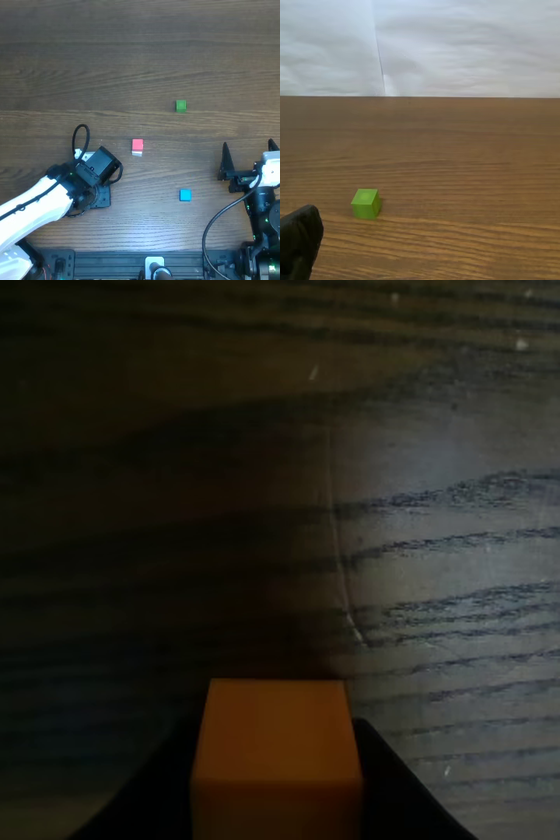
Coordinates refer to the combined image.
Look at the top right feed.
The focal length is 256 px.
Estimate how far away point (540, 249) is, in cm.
27.3
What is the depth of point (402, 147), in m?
0.456
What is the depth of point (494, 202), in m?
0.335
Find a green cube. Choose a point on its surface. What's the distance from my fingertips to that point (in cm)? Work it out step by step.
Where the fingertips would meet: pixel (445, 220), depth ~ 9.9 cm
Green cube: pixel (365, 203), depth ~ 31.0 cm
Ahead = object depth - fingertip depth = 31.0 - 9.9 = 21.1 cm
Right of the fingertips ~ -9.6 cm
Down from the fingertips ~ 4.3 cm
Distance = sqrt(ahead**2 + right**2 + down**2) = sqrt(21.1**2 + (-9.6)**2 + 4.3**2) = 23.6 cm
